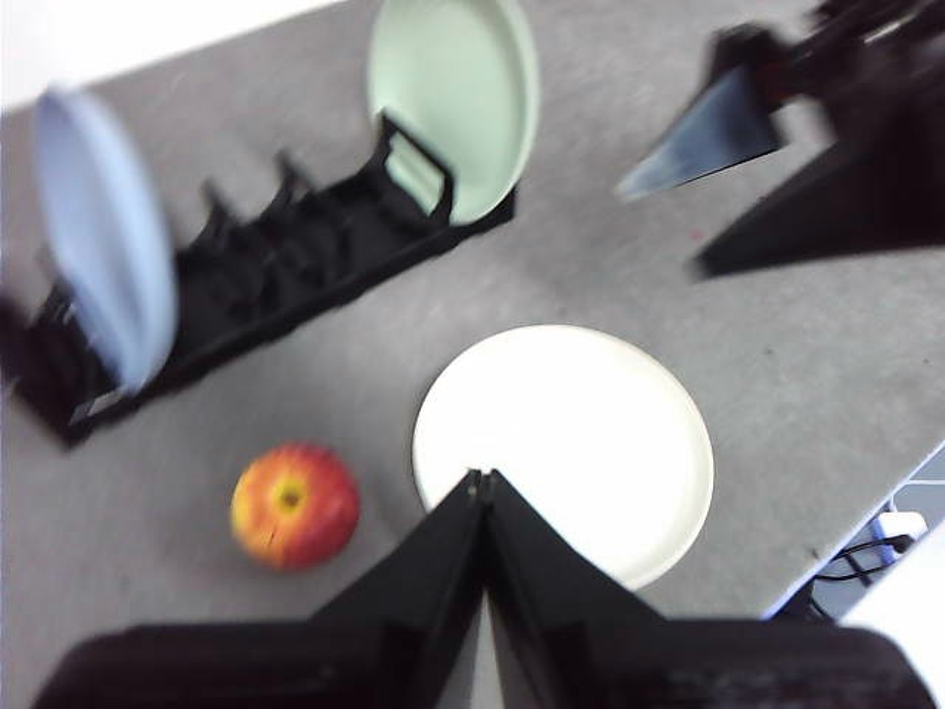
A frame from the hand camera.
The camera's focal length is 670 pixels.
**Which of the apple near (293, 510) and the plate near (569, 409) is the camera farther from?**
The plate.

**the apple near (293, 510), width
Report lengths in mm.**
73 mm or so.

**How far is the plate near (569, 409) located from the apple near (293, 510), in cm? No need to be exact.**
It's about 21 cm.

